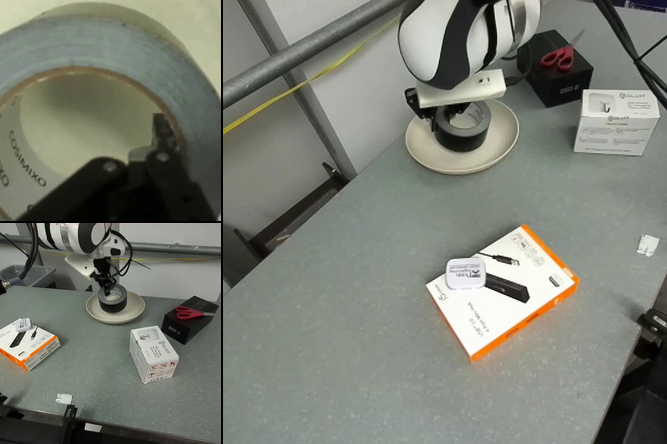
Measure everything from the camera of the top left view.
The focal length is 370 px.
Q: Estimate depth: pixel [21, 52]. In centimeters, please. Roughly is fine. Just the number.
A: 13
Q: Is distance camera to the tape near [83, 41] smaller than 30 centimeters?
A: Yes
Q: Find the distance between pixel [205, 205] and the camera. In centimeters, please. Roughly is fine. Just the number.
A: 10
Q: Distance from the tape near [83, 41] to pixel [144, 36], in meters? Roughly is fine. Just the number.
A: 0.02
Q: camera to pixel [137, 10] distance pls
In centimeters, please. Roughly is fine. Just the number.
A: 21
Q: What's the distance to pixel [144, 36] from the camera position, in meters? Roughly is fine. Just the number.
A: 0.13
